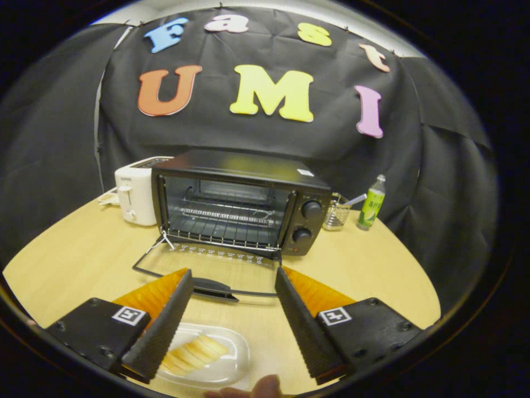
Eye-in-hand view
The spot at pixel x=169, y=199 appears at a camera distance of 32.9 cm.
The distance from the camera to the toaster oven at x=240, y=201 comes out to 52.0 cm.
The spot at pixel x=256, y=291 is at a depth of 28.4 cm.
The actual distance between the spot at pixel x=99, y=117 and the toaster oven at x=240, y=201 is close to 89.5 cm.
